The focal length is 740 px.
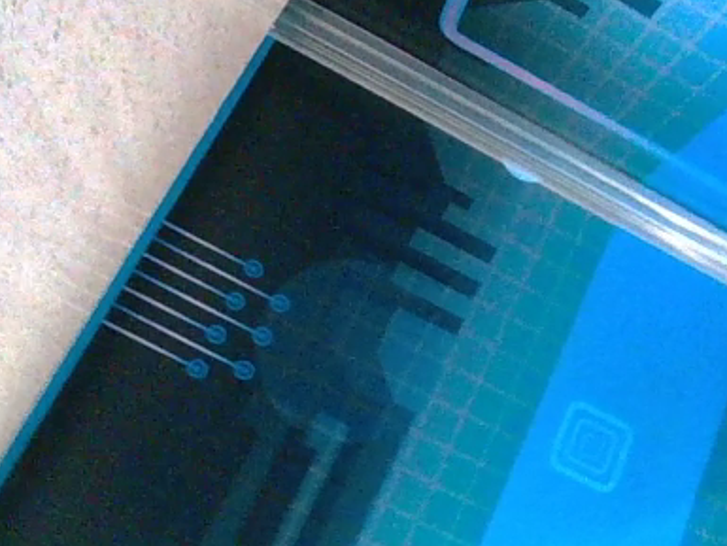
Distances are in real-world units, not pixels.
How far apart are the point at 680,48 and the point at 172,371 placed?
525mm

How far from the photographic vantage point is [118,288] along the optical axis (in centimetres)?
68.9

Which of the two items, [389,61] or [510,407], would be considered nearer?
[510,407]

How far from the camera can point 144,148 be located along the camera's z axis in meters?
0.561

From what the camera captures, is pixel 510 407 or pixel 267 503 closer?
pixel 267 503

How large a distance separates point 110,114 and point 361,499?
0.403 metres

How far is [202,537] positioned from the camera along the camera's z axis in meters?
0.652

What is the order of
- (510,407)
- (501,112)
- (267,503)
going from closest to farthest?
(267,503), (510,407), (501,112)

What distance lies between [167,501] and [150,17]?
410mm

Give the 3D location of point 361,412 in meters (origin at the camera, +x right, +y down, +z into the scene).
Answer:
(-0.001, 0.135, 0.703)

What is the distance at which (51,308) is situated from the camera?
21.06 inches

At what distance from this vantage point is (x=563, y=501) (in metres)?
0.705

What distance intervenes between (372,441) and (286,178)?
0.277m

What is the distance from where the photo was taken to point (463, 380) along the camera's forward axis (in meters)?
0.726

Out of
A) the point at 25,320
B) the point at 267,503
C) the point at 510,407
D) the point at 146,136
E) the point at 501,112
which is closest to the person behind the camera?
the point at 25,320

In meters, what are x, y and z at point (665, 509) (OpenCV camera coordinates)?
(0.308, 0.241, 0.715)

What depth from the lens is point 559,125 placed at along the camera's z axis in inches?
29.98

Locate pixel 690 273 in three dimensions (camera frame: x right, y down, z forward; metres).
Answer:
(0.361, 0.000, 0.789)

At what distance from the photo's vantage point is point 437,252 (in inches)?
29.87

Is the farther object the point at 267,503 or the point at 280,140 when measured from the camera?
the point at 280,140

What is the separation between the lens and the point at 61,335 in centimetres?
57.9

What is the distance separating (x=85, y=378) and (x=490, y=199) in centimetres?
43.6

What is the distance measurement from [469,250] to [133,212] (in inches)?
13.18
